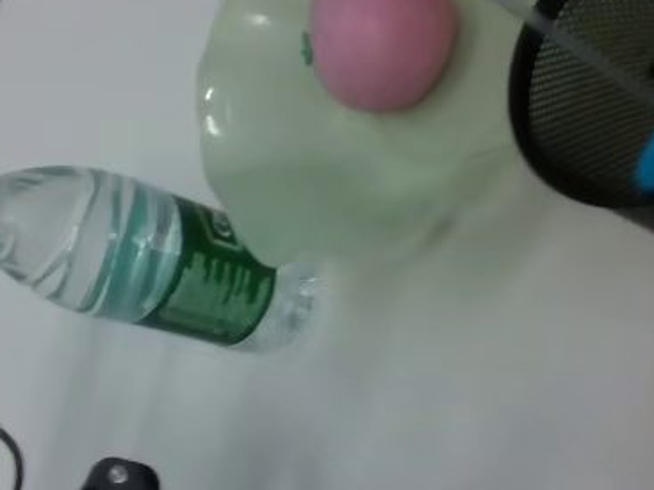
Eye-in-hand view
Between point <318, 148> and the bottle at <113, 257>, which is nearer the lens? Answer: the bottle at <113, 257>
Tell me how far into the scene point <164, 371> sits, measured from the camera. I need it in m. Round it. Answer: ~0.56 m
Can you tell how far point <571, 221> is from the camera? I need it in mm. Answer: ~402 mm
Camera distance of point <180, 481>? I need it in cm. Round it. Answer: ~53 cm
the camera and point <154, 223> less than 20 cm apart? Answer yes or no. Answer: no
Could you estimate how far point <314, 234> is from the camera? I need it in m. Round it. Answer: ~0.44 m
